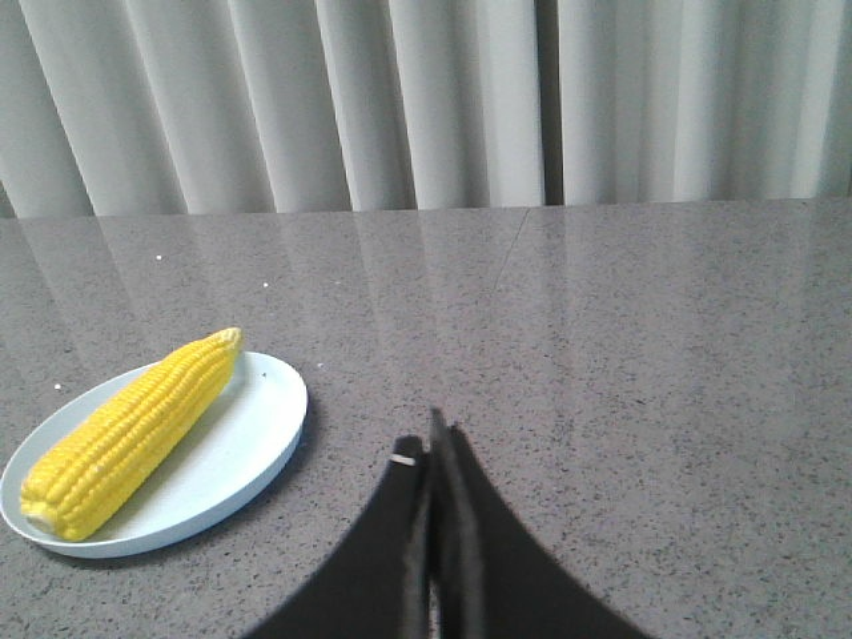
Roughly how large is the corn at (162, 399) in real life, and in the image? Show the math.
Real size: about 18.4 cm
Opposite edges: (36, 526), (235, 327)
Size in the image = sqrt((235 - 36)^2 + (526 - 327)^2) = 281 px
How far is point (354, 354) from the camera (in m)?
0.509
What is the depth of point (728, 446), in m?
0.368
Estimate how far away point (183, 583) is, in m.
0.333
